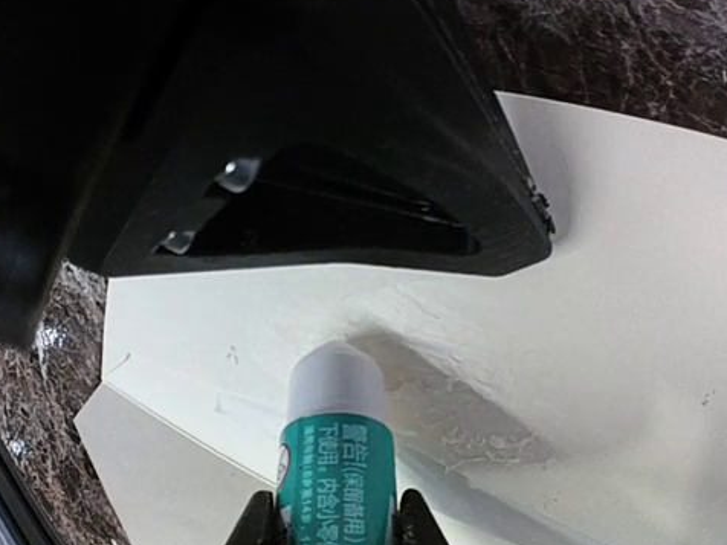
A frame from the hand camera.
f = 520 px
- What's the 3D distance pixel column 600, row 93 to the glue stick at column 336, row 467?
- ~3.5 in
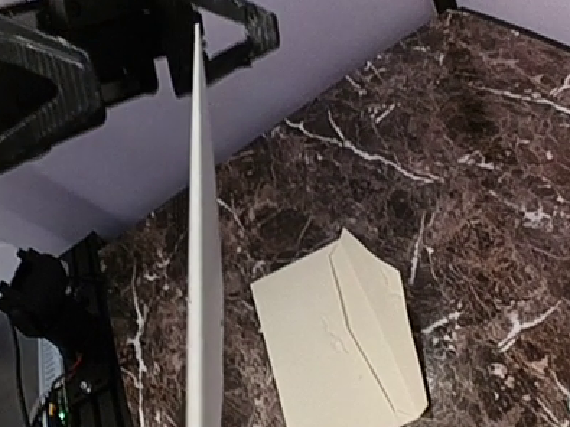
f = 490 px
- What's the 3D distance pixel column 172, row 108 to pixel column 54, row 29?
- ~20.6 in
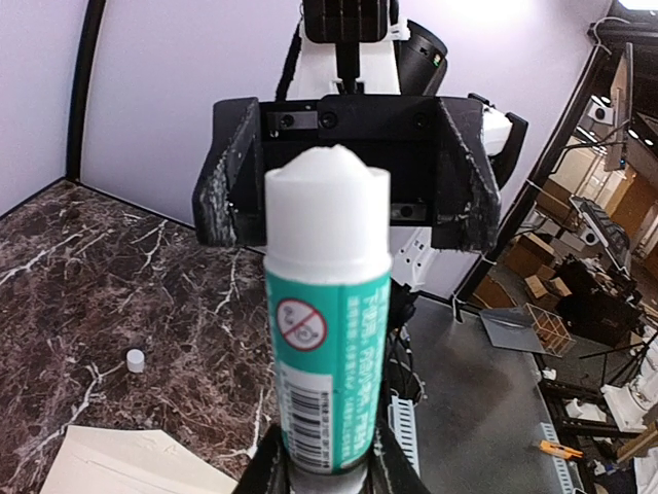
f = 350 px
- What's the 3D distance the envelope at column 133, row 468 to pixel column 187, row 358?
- ~7.2 in
